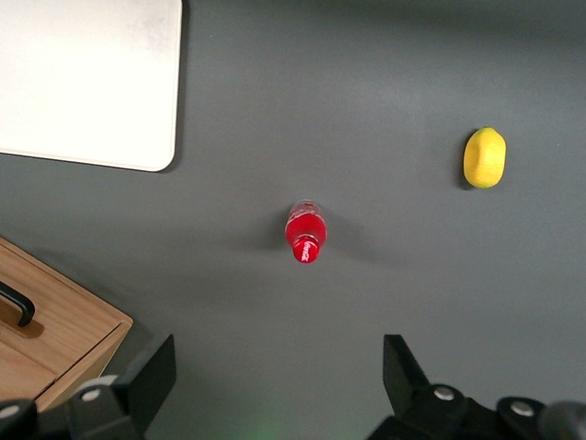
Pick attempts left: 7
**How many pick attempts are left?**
7 pick attempts

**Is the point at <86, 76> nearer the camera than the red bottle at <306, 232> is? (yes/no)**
No

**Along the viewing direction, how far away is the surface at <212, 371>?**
Around 620 mm.

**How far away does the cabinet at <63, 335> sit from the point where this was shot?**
Roughly 489 mm.

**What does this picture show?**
It shows a gray surface seen from a gripper's camera, with a few objects spread out across it and furniture at the left.

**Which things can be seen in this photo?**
A red bottle, a yellow lemon-like object, a white panel, a wooden cabinet with a black handle, and black gripper parts are in view.

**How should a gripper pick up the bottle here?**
Close the jaws gently around the sides of its body so it doesn't get squashed or knocked over.

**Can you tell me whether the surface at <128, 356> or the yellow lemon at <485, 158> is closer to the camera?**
The yellow lemon at <485, 158>.

